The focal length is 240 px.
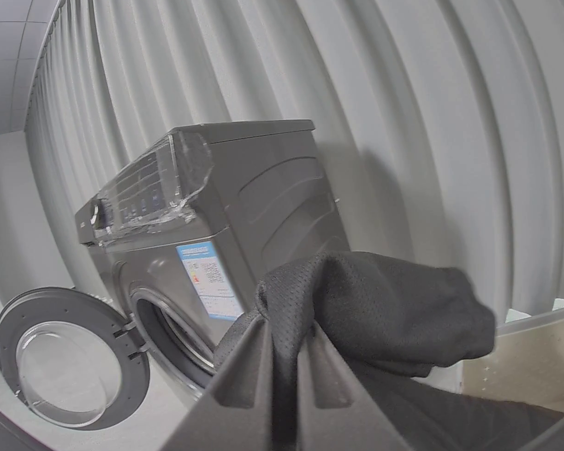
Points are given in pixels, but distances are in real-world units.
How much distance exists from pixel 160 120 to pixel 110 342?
3.103ft

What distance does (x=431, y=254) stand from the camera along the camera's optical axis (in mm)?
674

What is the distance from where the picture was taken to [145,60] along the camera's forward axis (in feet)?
2.781

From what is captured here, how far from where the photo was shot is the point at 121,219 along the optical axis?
341 mm

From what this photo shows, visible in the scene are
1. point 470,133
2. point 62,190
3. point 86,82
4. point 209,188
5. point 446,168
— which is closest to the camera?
point 209,188

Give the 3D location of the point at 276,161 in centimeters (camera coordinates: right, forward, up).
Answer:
(-1.0, 38.6, 10.5)

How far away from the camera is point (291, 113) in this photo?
2.265 feet

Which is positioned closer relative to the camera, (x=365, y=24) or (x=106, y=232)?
(x=106, y=232)

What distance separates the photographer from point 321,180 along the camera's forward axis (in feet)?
1.731

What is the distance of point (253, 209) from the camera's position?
1.040 ft

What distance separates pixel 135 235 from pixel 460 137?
779 mm

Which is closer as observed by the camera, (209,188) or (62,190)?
(209,188)

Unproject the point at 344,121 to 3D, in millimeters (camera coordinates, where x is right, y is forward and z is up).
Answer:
(197, 682, 317)

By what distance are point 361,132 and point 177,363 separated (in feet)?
2.764

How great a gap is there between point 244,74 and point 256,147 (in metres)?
0.533

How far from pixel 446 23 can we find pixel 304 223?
2.003ft

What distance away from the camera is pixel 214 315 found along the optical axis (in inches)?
12.53

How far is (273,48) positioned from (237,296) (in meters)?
0.690

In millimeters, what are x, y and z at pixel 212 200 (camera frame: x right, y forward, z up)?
(-78, 261, 26)

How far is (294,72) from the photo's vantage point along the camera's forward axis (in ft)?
2.024

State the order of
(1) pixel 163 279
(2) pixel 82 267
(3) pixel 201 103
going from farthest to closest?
(2) pixel 82 267
(3) pixel 201 103
(1) pixel 163 279

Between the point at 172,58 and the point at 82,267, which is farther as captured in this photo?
the point at 82,267

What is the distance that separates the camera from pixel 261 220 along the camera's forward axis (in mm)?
328
